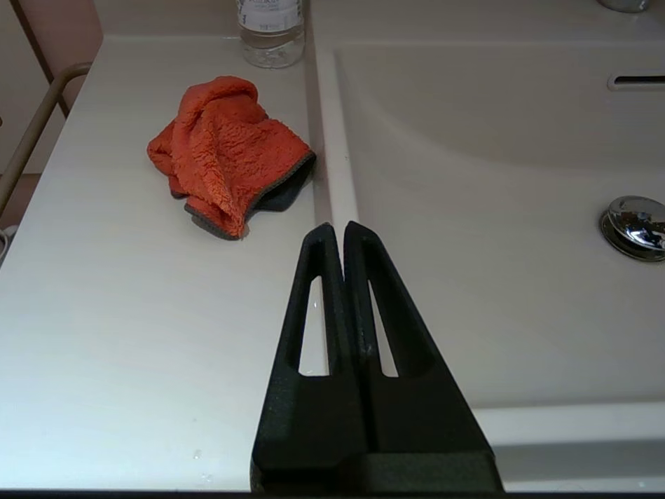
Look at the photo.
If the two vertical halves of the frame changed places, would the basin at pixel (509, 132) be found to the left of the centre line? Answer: Yes.
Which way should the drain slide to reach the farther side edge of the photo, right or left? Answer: Left.
